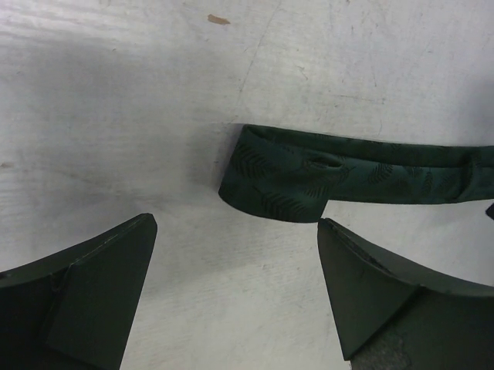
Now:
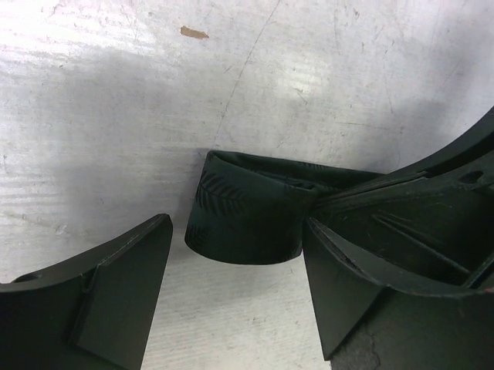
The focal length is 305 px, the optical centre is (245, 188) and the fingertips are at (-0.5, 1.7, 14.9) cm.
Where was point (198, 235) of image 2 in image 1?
[229, 190]
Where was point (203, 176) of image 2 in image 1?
[237, 146]
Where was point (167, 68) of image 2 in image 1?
[196, 50]
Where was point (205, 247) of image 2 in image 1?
[234, 200]
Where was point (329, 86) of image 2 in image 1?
[325, 64]
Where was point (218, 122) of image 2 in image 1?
[237, 95]
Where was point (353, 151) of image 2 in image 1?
[344, 120]
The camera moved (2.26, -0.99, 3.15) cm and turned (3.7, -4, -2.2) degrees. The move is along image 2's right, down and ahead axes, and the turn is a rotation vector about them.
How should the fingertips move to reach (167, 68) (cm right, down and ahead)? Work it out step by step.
In image 1: (196, 50)
Lens distortion: small
With the camera's turn undone = (196, 50) rotated by (-3.7, 4, 2.2) degrees = (223, 73)
Parallax in x = 223 - 167 = 56 px
Pixels from centre = 223 - 245 = -22 px
Depth = (focal length * move right - pixels from centre * move ahead) / parallax = (305 * 2.26 - (-22) * 3.15) / 56 = (689.3 - (-69.3)) / 56 = 758.6 / 56 = 13.5 cm
Right of the camera = (x - centre x) * depth / focal length = (167 - 245) * 13.5 / 305 = -3.5 cm
Down from the camera = (y - centre y) * depth / focal length = (68 - 188) * 13.5 / 305 = -5.3 cm
Offset = (right, down, depth) - fingertips = (-3.5, -5.3, 13.5) - (-0.5, 1.7, 14.9) = (-3.0, -7.0, -1.4) cm
Between the fingers? no
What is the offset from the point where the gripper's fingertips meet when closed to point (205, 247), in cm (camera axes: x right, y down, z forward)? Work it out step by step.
In image 1: (234, 200)
Lens distortion: small
With the camera's turn undone = (234, 200) rotated by (-3.7, 4, 2.2) degrees = (254, 220)
Parallax in x = 254 - 205 = 49 px
Pixels from centre = 254 - 245 = 9 px
Depth = (focal length * move right - pixels from centre * move ahead) / parallax = (305 * 2.26 - 9 * 3.15) / 49 = (689.3 - 28.35) / 49 = 660.95 / 49 = 13.5 cm
Right of the camera = (x - centre x) * depth / focal length = (205 - 245) * 13.5 / 305 = -1.8 cm
Down from the camera = (y - centre y) * depth / focal length = (247 - 188) * 13.5 / 305 = 2.6 cm
Offset = (right, down, depth) - fingertips = (-1.8, 2.6, 13.5) - (-0.5, 1.7, 14.9) = (-1.3, 0.9, -1.4) cm
Between the fingers? yes
